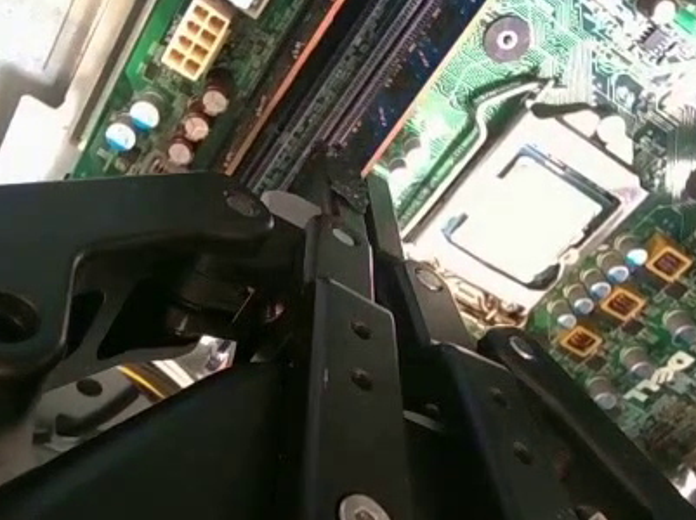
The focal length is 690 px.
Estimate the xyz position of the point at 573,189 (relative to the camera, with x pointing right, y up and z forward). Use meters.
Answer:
(0.064, 0.020, 0.197)

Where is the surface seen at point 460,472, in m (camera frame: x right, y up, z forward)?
(0.014, -0.026, 0.085)

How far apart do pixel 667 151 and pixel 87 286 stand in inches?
6.53

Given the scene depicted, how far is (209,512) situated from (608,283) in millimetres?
175

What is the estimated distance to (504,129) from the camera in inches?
7.39

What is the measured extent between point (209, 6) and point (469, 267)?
10.8 centimetres

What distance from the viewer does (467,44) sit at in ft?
0.578

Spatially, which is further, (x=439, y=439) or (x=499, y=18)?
(x=499, y=18)

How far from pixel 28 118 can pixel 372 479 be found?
0.545ft

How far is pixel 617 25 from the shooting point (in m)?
0.174

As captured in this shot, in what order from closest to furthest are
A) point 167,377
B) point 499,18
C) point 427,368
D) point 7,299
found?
point 7,299
point 427,368
point 499,18
point 167,377

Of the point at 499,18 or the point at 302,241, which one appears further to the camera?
the point at 499,18

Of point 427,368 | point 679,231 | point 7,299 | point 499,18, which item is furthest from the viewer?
point 679,231

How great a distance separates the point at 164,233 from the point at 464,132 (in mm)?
112

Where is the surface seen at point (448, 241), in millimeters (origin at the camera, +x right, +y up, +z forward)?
(30, 6, 207)

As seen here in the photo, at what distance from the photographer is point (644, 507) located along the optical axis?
0.094 m

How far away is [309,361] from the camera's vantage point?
0.084m

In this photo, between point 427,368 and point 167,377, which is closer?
point 427,368

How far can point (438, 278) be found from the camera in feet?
0.446

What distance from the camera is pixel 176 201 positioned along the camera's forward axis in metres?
0.106

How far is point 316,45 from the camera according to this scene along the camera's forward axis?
0.168m

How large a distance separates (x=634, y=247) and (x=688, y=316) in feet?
0.124

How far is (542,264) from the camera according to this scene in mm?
210
